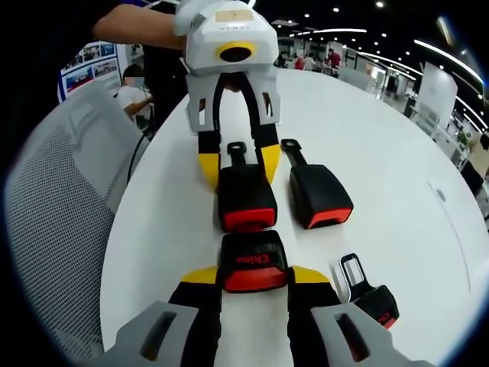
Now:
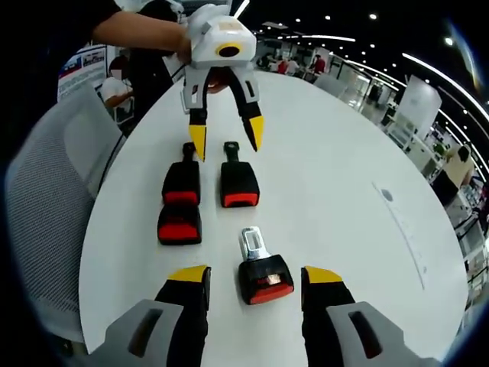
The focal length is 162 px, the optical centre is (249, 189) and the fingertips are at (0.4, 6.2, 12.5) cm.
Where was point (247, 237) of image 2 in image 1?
[347, 266]
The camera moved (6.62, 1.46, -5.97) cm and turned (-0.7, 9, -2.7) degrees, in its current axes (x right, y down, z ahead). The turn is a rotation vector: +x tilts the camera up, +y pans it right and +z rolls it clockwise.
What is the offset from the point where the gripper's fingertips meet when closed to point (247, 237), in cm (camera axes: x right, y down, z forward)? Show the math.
Match in image 1: (347, 266)
Lens distortion: too large to triangulate
Estimated depth ≈ 18.7 cm
Right of the camera = (x − centre x) × depth / focal length = (247 − 249) × 18.7 / 162 = -0.2 cm
Down from the camera = (y − centre y) × depth / focal length = (237 − 189) × 18.7 / 162 = 5.5 cm
Offset = (right, down, depth) − fingertips = (-0.2, 5.5, 18.7) − (0.4, 6.2, 12.5) = (-0.6, -0.7, 6.2) cm
Between the fingers? no
